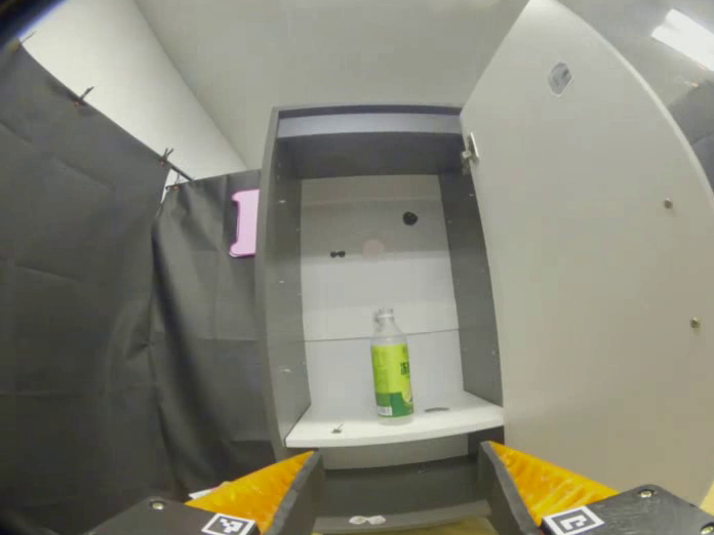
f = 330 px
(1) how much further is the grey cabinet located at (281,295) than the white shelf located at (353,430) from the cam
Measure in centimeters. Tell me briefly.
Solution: 11.6 cm farther.
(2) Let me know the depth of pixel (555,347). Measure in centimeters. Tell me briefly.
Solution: About 32.4 cm from the camera.
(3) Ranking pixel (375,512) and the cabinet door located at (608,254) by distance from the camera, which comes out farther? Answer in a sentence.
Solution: Pixel (375,512) is further away.
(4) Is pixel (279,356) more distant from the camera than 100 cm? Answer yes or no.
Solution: no
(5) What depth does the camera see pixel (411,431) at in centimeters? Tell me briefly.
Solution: Looks like 42.6 cm.
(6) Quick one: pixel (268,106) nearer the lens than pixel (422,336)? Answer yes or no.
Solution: no
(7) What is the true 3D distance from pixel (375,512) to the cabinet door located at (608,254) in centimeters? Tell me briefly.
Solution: About 59.7 cm apart.
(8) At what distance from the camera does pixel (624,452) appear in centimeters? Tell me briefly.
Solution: 18.0 cm from the camera.
